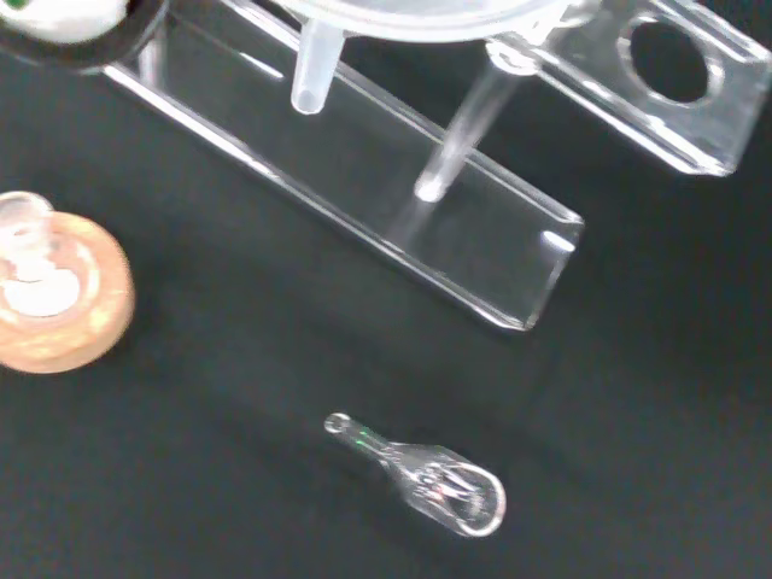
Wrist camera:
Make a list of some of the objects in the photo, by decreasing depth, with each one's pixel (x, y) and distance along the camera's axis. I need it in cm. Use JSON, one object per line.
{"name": "clear acrylic rack", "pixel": [221, 70], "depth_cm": 46.9}
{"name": "small clear glass flask", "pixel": [438, 483], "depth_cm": 40.5}
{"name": "round wooden stand", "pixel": [70, 341], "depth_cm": 36.8}

